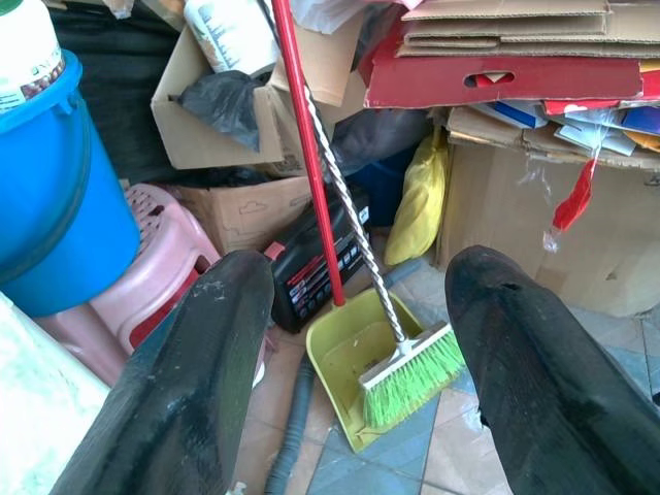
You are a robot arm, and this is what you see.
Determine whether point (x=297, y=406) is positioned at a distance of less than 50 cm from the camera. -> Nope.
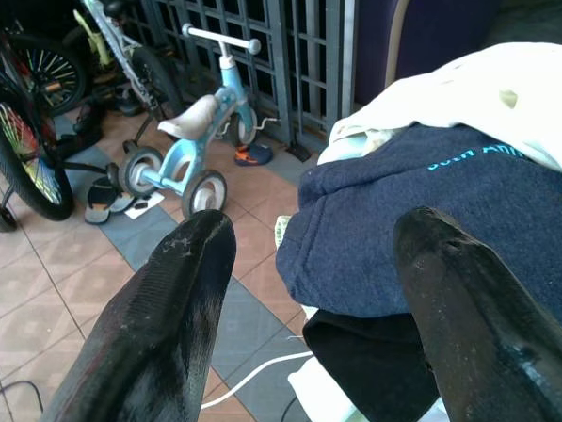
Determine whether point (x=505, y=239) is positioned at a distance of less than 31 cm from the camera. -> Yep.
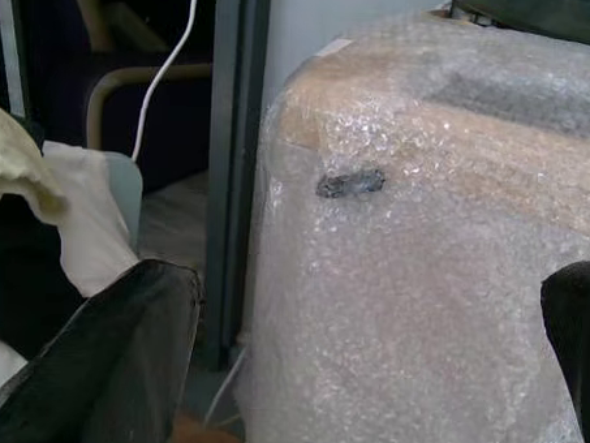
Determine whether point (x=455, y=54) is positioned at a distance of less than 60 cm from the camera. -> Yep.
